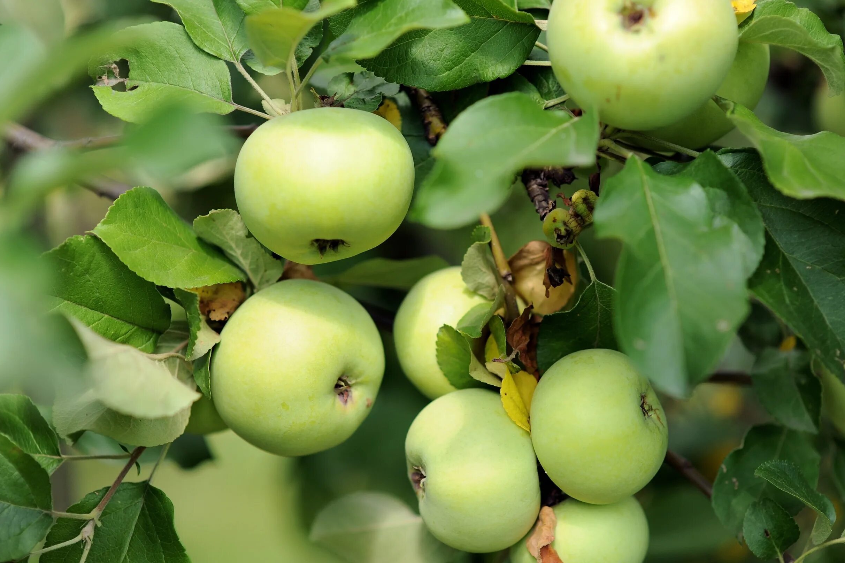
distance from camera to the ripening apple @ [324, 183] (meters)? Approximately 0.36 m.
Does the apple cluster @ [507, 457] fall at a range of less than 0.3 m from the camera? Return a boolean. False
